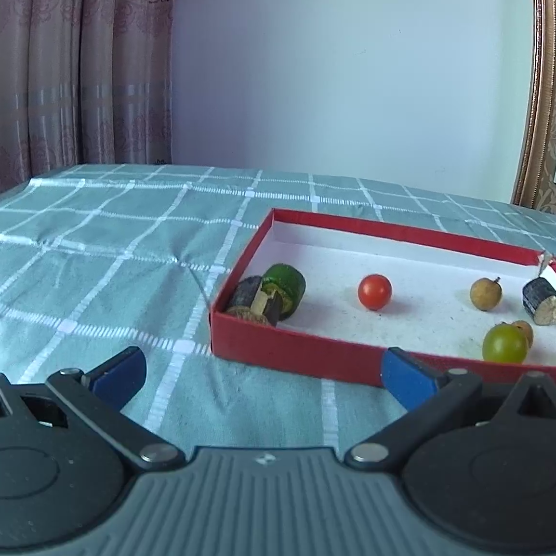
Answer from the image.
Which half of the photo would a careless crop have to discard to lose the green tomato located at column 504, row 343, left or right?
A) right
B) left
A) right

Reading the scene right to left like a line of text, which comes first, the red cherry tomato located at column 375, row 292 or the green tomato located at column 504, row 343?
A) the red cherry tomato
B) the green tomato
B) the green tomato

